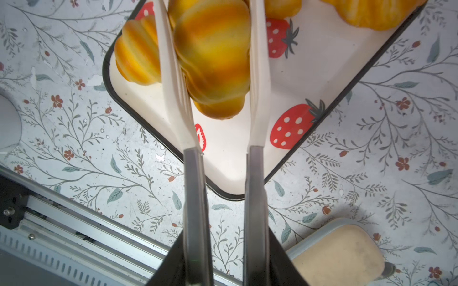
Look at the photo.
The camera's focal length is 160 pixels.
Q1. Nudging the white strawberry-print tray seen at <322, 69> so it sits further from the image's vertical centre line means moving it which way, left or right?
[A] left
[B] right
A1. B

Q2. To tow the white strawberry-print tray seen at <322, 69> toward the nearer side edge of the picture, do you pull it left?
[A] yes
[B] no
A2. B

